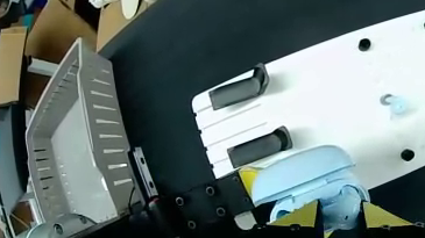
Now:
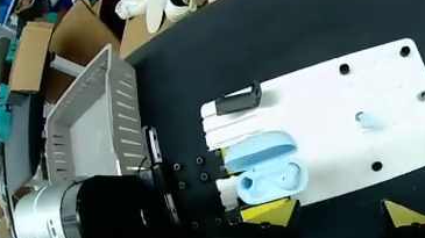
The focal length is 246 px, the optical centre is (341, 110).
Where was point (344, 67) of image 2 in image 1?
[364, 43]
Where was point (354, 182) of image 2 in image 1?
[384, 174]
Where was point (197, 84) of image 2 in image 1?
[185, 73]
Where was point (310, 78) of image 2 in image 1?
[323, 56]
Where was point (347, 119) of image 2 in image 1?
[371, 102]
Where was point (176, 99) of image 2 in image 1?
[161, 92]
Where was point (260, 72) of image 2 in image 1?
[260, 53]
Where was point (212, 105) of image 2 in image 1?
[205, 96]
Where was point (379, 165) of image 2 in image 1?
[409, 153]
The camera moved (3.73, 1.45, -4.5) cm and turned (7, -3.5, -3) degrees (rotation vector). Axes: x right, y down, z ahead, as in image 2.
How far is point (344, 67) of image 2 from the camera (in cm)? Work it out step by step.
Match in image 1: (364, 43)
Lens distortion: small
Without the rotation = (364, 43) rotated by (-7, 3.5, 3) degrees = (381, 76)
Disparity in x = 381 - 344 = 37 px
Pixels from centre = 381 - 341 = 40 px
Depth = (focal length · move right - pixels from centre · move ahead) / disparity = (246 · 3.73 - 40 · (-4.5)) / 37 = (917.58 - (-180)) / 37 = 1097.58 / 37 = 29.7 cm
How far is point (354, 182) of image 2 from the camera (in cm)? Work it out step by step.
Match in image 1: (384, 174)
Lens distortion: small
Without the rotation = (384, 174) rotated by (-7, 3.5, 3) degrees = (397, 211)
Disparity in x = 397 - 354 = 43 px
Pixels from centre = 397 - 341 = 56 px
Depth = (focal length · move right - pixels from centre · move ahead) / disparity = (246 · 3.73 - 56 · (-4.5)) / 43 = (917.58 - (-252)) / 43 = 1169.58 / 43 = 27.2 cm
